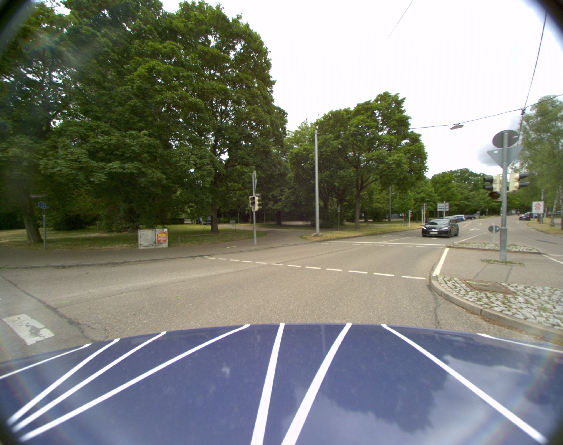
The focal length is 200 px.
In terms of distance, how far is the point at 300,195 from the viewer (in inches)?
1166

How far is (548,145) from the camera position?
62.0 feet

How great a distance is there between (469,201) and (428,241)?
7081 centimetres

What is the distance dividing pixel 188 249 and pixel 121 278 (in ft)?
18.0

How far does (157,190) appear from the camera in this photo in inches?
400

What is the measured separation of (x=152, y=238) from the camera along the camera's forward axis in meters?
11.1

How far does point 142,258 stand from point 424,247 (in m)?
15.7

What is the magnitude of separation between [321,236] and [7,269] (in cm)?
1827

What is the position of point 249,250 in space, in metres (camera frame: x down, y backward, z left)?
(1.51, -11.61, 1.94)

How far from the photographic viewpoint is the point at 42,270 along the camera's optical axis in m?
7.52

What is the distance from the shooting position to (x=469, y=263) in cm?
769

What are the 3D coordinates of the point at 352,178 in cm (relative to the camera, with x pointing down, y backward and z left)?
(-435, -1872, -665)

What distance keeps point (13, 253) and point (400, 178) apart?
83.2 ft

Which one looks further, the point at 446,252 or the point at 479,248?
the point at 479,248

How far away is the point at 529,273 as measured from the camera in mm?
6254

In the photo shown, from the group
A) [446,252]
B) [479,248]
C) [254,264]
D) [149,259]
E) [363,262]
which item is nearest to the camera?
[254,264]

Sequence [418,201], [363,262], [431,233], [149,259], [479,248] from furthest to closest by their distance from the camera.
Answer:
[418,201] > [431,233] > [479,248] > [149,259] > [363,262]

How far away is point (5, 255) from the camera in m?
10.1

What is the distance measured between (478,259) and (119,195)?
1681 cm

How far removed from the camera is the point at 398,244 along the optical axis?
14.1 meters

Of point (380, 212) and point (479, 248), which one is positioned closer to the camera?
point (479, 248)

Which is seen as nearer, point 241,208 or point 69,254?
point 69,254

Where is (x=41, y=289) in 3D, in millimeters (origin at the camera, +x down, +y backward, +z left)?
(1774, -5429, 6631)
